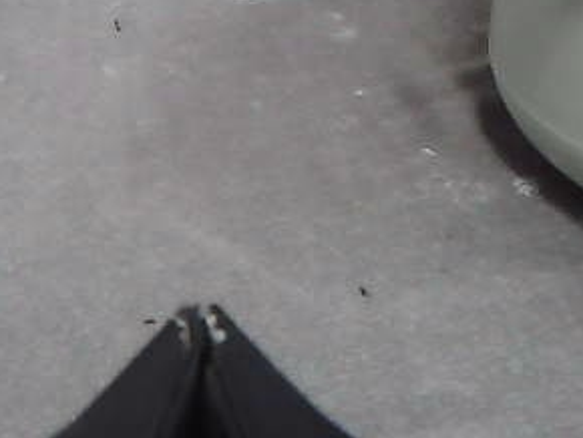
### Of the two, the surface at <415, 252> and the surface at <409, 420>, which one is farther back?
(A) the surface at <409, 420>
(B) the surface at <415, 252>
B

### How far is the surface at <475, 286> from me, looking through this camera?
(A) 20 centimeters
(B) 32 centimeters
B

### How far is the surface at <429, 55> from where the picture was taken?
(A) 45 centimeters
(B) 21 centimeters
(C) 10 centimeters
A

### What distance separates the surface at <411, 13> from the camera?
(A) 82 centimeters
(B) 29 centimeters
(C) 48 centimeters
C

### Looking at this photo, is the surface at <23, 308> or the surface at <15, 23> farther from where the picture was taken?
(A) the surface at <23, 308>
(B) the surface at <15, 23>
B

